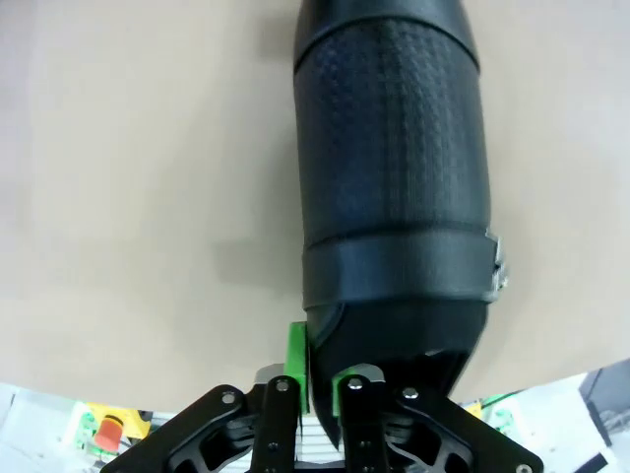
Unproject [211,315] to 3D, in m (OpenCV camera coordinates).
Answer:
(-0.066, 0.045, 0.218)

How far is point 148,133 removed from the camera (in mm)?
164

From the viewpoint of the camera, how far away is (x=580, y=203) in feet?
0.642

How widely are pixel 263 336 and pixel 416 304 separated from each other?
148mm

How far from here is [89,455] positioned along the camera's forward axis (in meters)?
0.426

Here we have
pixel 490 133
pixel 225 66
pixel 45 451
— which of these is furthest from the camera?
pixel 45 451

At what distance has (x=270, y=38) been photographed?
0.147 metres

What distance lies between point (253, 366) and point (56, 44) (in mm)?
242

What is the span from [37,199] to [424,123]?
0.716 ft

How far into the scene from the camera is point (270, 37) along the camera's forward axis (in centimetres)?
14.7

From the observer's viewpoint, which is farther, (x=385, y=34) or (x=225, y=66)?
(x=225, y=66)

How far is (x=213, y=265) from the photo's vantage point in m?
0.202

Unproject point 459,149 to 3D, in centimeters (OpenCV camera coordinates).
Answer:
(4.6, -3.0, 10.4)

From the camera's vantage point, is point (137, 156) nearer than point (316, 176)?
No

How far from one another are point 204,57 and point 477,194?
135 mm

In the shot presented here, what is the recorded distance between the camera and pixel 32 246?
188mm

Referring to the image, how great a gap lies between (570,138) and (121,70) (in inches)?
10.19

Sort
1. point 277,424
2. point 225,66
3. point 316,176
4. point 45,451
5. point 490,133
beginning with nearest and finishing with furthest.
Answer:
1. point 277,424
2. point 316,176
3. point 225,66
4. point 490,133
5. point 45,451

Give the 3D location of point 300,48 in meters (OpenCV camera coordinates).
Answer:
(-0.005, -0.070, 0.115)

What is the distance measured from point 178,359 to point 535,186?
10.51 inches

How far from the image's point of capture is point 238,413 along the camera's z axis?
0.091 meters

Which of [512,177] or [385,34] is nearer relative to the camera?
[385,34]

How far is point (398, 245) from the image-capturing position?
0.102 meters
